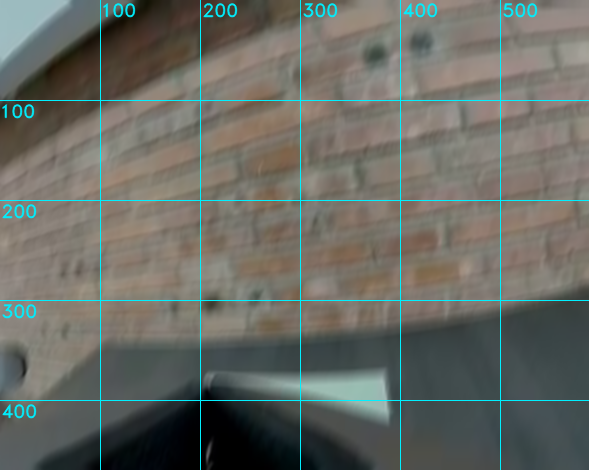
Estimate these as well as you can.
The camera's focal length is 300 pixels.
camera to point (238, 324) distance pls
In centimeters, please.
58.3 cm
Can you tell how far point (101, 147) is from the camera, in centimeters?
51.9 cm
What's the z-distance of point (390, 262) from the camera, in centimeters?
51.0 cm
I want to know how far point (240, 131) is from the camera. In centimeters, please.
48.3 cm
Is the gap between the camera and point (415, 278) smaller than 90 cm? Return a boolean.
true
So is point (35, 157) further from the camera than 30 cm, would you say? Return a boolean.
true
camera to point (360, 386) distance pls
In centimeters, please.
34.9 cm
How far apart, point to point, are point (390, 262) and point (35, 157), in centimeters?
81.0 cm
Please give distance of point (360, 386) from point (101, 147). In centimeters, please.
61.6 cm
